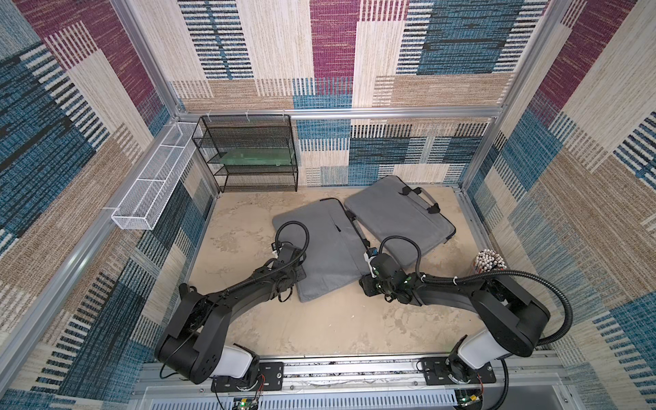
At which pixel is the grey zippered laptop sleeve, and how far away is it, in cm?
(336, 257), 96.2 cm
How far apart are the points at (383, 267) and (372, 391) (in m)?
0.356
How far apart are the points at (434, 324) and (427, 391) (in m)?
0.192
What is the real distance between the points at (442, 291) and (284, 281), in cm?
37.8
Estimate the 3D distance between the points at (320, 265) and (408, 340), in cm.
37.3
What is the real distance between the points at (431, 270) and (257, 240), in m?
0.688
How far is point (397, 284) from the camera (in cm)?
71.7
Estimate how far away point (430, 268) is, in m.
0.968
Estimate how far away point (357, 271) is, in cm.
91.9
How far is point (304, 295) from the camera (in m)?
0.876
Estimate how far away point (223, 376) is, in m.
0.749
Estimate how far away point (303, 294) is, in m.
0.876
